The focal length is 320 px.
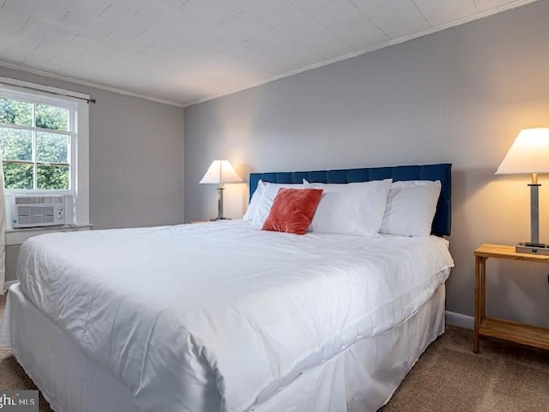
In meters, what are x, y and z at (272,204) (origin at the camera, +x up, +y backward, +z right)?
(0.01, -2.87, -0.01)

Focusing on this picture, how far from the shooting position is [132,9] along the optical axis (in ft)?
7.80

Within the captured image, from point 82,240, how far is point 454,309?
8.92 ft

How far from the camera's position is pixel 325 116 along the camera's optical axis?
10.8ft

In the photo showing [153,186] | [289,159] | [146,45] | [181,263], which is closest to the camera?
[181,263]

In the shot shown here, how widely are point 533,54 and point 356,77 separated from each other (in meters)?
1.35

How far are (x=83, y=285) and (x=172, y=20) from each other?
2.16 metres

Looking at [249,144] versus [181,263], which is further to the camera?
[249,144]

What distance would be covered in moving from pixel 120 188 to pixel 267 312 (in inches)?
156

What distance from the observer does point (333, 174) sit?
10.1ft

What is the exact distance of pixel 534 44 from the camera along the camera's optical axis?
215cm

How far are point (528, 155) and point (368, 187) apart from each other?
39.7 inches

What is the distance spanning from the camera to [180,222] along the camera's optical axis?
198 inches

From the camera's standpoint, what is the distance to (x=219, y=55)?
3.15 metres

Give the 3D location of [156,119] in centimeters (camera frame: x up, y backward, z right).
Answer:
(126, -468, -169)

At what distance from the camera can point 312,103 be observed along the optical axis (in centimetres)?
339

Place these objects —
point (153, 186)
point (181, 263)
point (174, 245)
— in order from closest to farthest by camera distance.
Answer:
point (181, 263)
point (174, 245)
point (153, 186)

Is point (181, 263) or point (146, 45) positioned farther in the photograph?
point (146, 45)

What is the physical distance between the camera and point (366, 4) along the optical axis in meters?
2.24

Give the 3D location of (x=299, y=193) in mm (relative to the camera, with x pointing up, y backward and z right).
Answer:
(102, -2685, 214)

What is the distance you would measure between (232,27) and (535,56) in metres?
2.21

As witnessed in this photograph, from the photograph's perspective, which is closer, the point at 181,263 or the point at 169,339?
the point at 169,339

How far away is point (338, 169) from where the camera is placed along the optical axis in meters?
3.15
